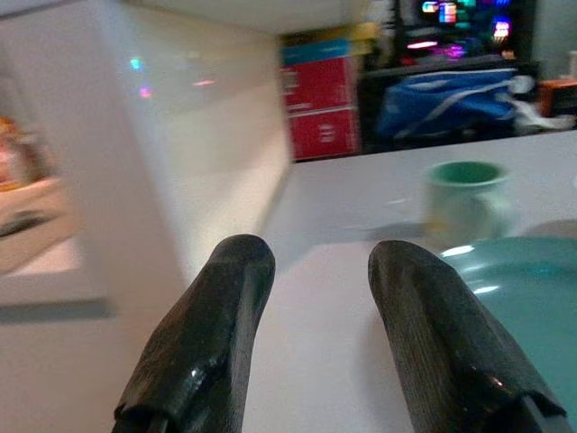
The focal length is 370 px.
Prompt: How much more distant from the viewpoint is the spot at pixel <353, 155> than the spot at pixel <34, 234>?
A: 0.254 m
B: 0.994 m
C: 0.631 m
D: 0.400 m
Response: D

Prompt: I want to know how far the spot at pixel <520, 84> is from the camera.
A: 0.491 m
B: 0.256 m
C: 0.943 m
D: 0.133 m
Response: C

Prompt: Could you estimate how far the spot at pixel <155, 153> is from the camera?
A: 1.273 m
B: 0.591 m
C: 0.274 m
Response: C

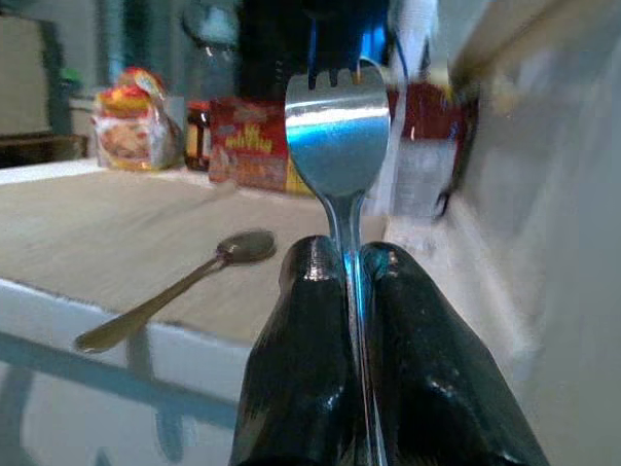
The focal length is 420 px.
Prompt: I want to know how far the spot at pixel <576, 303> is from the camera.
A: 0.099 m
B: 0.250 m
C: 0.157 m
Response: C

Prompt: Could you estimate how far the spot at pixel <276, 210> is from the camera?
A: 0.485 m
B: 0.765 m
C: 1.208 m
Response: A

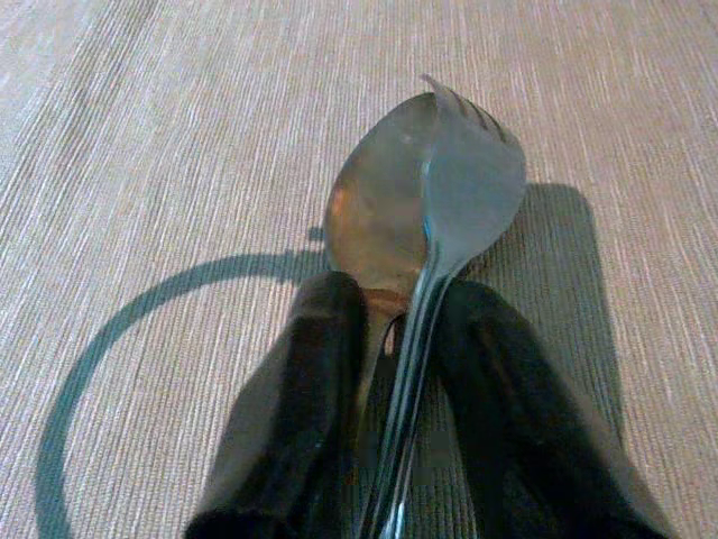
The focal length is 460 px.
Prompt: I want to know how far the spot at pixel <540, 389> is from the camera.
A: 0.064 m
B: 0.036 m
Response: A

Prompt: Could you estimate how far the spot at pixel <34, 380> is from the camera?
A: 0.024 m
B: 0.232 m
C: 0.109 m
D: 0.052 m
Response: C

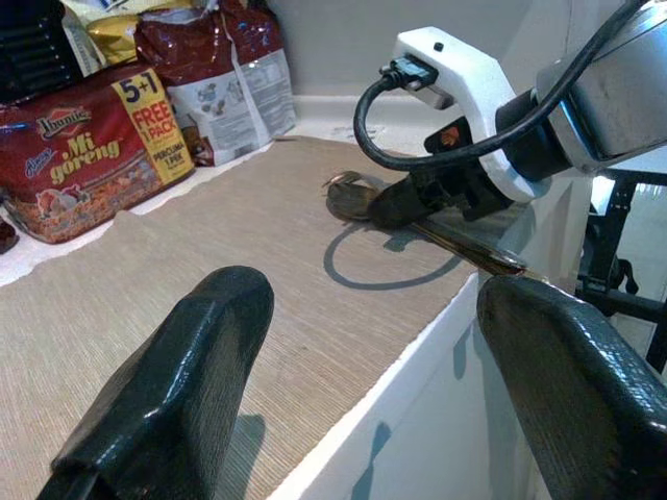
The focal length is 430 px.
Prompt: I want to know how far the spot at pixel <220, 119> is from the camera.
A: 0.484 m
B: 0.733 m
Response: A

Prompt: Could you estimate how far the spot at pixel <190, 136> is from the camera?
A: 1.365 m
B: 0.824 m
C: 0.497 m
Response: C

